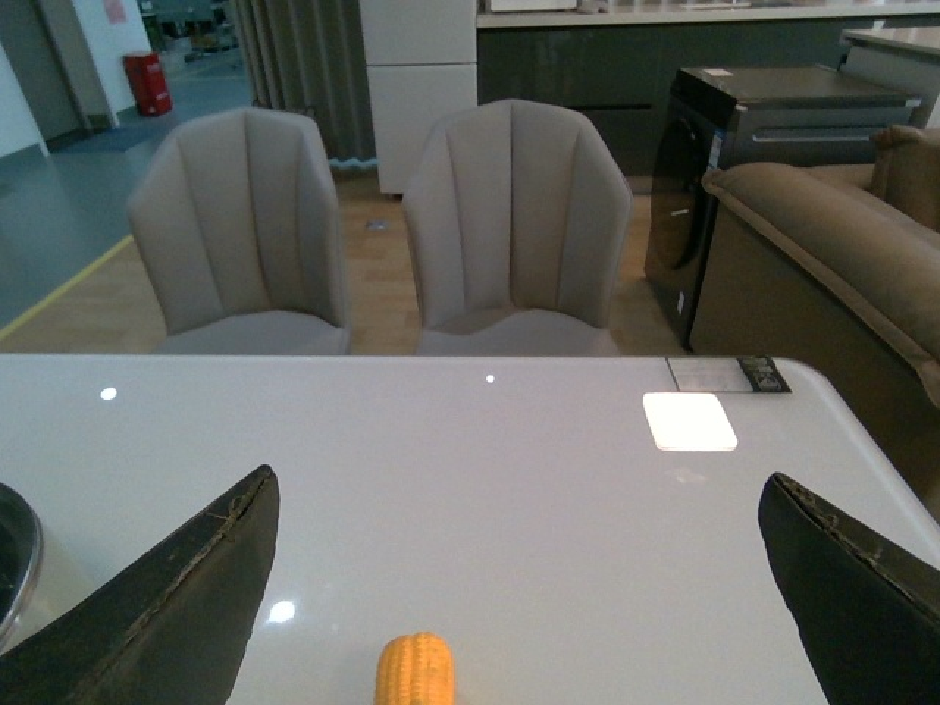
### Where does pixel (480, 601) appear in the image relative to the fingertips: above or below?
below

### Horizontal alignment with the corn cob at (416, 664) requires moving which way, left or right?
left

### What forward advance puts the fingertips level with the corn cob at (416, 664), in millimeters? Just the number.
148

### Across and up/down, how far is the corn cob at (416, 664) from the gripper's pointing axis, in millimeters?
left by 43, then down by 285

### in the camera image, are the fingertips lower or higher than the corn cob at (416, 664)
higher

